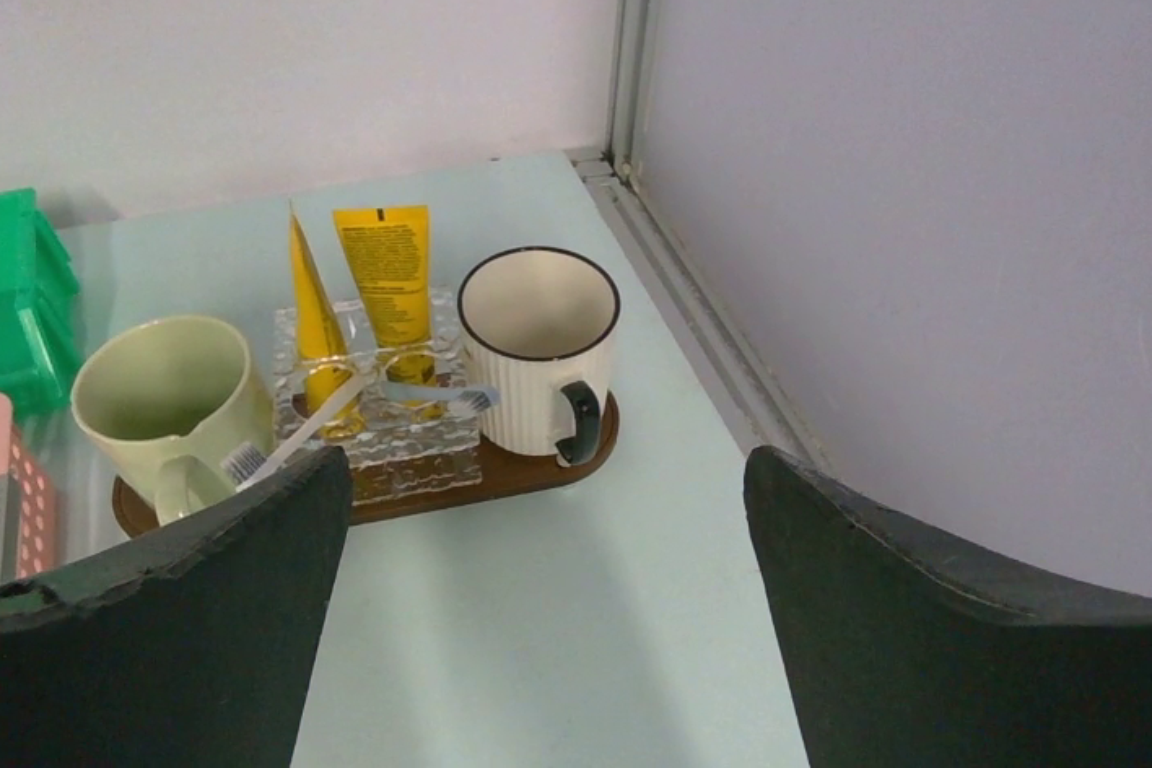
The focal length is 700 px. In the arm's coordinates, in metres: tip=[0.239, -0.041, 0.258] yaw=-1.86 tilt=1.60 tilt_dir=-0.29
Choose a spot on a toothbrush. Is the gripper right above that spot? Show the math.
Toothbrush: at (316, 422)
Going straight down, the gripper lands at: (555, 755)
Error right in the image ≈ -0.115 m
Error up in the image ≈ 0.123 m
Image right, in the arm's axes = (cos(yaw), sin(yaw)) = (cos(-1.86), sin(-1.86)) = (-0.285, -0.958)
Image up, in the arm's axes = (-sin(yaw), cos(yaw)) = (0.958, -0.285)
Move = error right · image right + error up · image up = -0.115 · (-0.285, -0.958) + 0.123 · (0.958, -0.285) = (0.151, 0.075) m
Target = tip + move = (0.239, -0.041) + (0.151, 0.075) = (0.390, 0.034) m
Distance to move = √(0.151² + 0.075²) = 0.169 m
Lined up (within 0.02 m)? 0.169 ≥ 0.02, so no
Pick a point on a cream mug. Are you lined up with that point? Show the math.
Cream mug: at (168, 396)
Going straight down, the gripper lands at: (555, 755)
Error right in the image ≈ -0.218 m
Error up in the image ≈ 0.167 m
Image right, in the arm's axes = (cos(yaw), sin(yaw)) = (cos(-1.86), sin(-1.86)) = (-0.285, -0.958)
Image up, in the arm's axes = (-sin(yaw), cos(yaw)) = (0.958, -0.285)
Move = error right · image right + error up · image up = -0.218 · (-0.285, -0.958) + 0.167 · (0.958, -0.285) = (0.222, 0.161) m
Target = tip + move = (0.239, -0.041) + (0.222, 0.161) = (0.461, 0.120) m
Distance to move = √(0.222² + 0.161²) = 0.274 m
Lined up (within 0.02 m)? 0.274 ≥ 0.02, so no
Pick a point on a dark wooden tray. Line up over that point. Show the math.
Dark wooden tray: at (542, 477)
Going straight down, the gripper lands at: (555, 755)
Error right in the image ≈ -0.007 m
Error up in the image ≈ 0.152 m
Image right, in the arm's axes = (cos(yaw), sin(yaw)) = (cos(-1.86), sin(-1.86)) = (-0.285, -0.958)
Image up, in the arm's axes = (-sin(yaw), cos(yaw)) = (0.958, -0.285)
Move = error right · image right + error up · image up = -0.007 · (-0.285, -0.958) + 0.152 · (0.958, -0.285) = (0.148, -0.037) m
Target = tip + move = (0.239, -0.041) + (0.148, -0.037) = (0.387, -0.078) m
Distance to move = √(0.148² + (-0.037)²) = 0.153 m
Lined up to begin with (within 0.02 m)? 0.153 ≥ 0.02, so no
